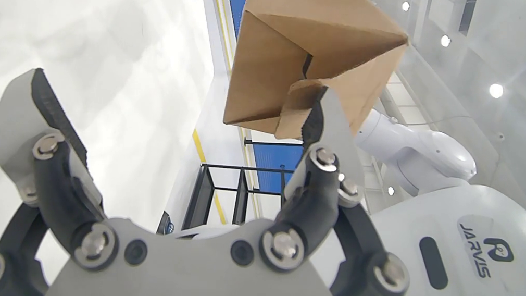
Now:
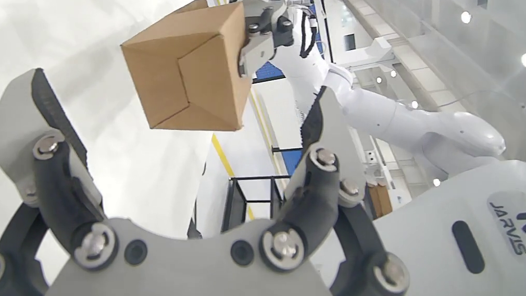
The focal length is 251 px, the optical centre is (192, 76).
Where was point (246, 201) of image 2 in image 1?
[213, 188]
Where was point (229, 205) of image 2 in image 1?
[198, 190]
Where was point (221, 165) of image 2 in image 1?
[194, 151]
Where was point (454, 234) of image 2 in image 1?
[421, 249]
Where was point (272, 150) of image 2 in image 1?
[244, 142]
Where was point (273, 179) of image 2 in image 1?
[242, 169]
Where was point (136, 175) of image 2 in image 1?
[119, 158]
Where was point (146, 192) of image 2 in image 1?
[128, 176]
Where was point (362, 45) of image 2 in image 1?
hidden
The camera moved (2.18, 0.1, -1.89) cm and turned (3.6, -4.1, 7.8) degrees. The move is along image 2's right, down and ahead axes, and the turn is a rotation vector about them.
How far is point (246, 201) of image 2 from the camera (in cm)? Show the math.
Same point in image 1: (213, 188)
Lens distortion: small
Without the rotation = (213, 188) rotated by (-3.6, 4.1, -7.8) degrees = (249, 203)
Disparity in x = 249 - 246 = 3 px, too small to triangulate
Estimated depth: about 233.9 cm
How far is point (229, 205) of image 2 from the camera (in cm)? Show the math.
Same point in image 1: (198, 190)
Lens distortion: small
Without the rotation = (198, 190) rotated by (-3.6, 4.1, -7.8) degrees = (234, 207)
Disparity in x = 234 - 229 = 5 px, too small to triangulate
Estimated depth: about 214.2 cm
